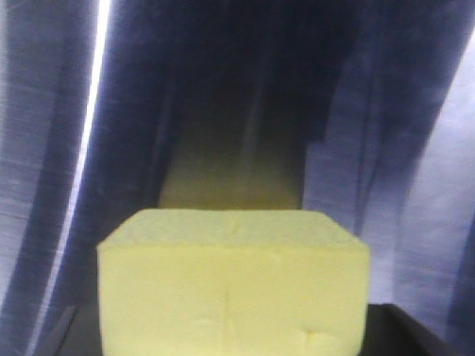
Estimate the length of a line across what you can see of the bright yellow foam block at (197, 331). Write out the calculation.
Physical size ≈ 4.9 cm
Edge pixels: (102, 331), (363, 331)
Size in pixels = 363 - 102 = 261 px
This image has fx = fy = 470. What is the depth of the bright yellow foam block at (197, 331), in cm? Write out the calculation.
Depth = focal length × physical size / size in pixels = 470 × 4.9 / 261 = 8.8 cm
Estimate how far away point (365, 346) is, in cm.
9.1
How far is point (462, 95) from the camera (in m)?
0.138
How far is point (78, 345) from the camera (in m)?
0.088
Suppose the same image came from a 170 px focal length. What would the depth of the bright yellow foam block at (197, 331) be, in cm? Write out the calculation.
Depth = focal length × physical size / size in pixels = 170 × 4.9 / 261 = 3.2 cm
